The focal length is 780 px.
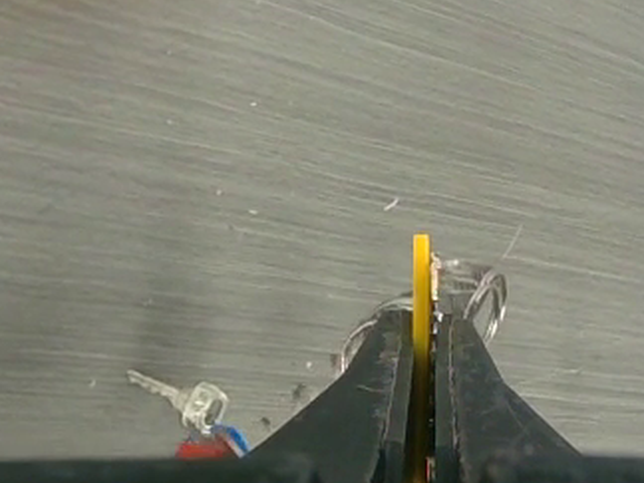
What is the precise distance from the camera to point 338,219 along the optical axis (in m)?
0.470

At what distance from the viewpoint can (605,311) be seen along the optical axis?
536 millimetres

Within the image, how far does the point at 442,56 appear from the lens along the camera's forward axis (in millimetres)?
523

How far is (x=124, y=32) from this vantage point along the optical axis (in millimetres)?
443

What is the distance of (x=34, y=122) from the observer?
416mm

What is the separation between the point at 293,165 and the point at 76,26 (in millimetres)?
136

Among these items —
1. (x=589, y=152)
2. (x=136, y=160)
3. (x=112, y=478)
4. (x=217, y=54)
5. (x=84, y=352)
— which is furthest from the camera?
(x=589, y=152)

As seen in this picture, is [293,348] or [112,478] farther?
[293,348]

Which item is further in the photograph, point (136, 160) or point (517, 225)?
point (517, 225)

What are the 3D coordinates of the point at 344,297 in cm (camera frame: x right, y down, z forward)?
(1.4, 3.3, 46.2)

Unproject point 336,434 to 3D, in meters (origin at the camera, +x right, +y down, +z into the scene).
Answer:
(0.002, 0.022, 0.089)

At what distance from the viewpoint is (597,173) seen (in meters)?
0.558

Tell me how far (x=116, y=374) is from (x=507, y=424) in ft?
1.125

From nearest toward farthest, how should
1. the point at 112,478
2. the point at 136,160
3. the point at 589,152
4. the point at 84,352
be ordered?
the point at 112,478 → the point at 84,352 → the point at 136,160 → the point at 589,152

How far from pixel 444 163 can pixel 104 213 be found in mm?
213

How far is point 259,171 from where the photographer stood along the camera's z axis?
0.457m

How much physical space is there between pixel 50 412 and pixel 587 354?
13.33 inches

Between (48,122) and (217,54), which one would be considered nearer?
(48,122)

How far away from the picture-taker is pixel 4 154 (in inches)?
16.05

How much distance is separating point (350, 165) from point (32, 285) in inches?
7.44

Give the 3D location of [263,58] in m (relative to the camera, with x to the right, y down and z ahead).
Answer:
(-0.034, -0.108, 0.471)

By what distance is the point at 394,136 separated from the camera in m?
0.496

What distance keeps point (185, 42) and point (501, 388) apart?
389 mm
